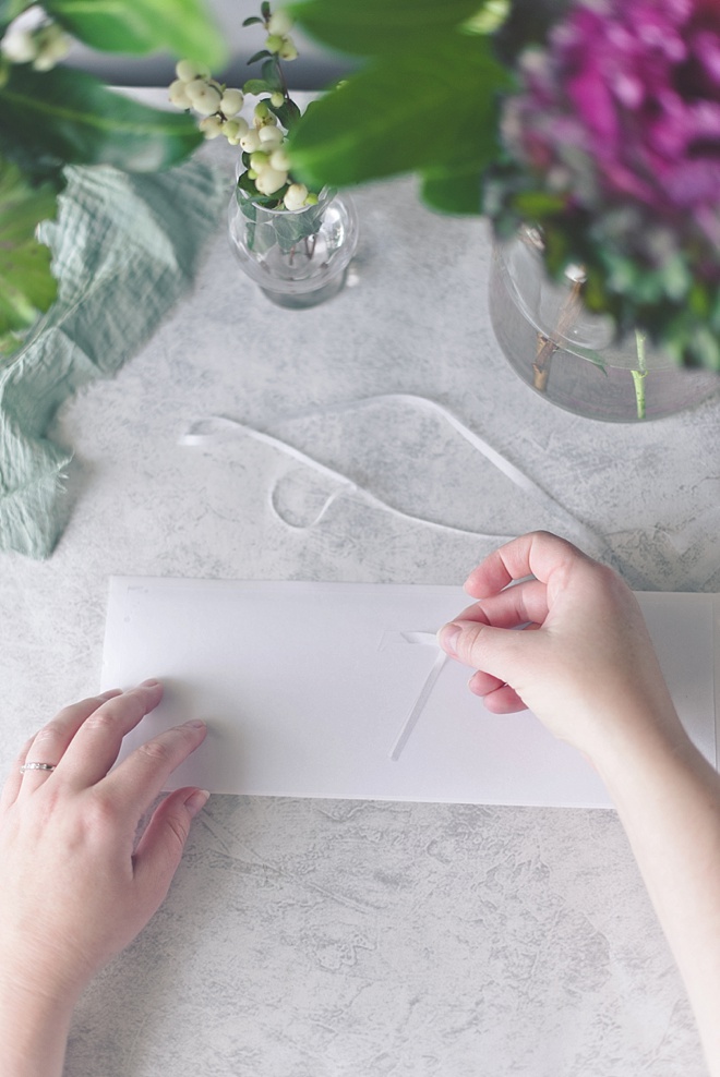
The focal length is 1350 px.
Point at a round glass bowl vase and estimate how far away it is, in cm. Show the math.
Location: (295, 246)
Edge pixels: (229, 236), (351, 256)
Apparent span = sqrt((351 - 229)^2 + (256 - 236)^2) = 124 px
Actual span ≈ 8.5 cm
Depth = focal length * actual span / apparent span = 1350 * 8.5 / 124 = 92.5 cm
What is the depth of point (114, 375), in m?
0.952
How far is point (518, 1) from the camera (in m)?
0.554
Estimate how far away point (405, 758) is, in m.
0.908
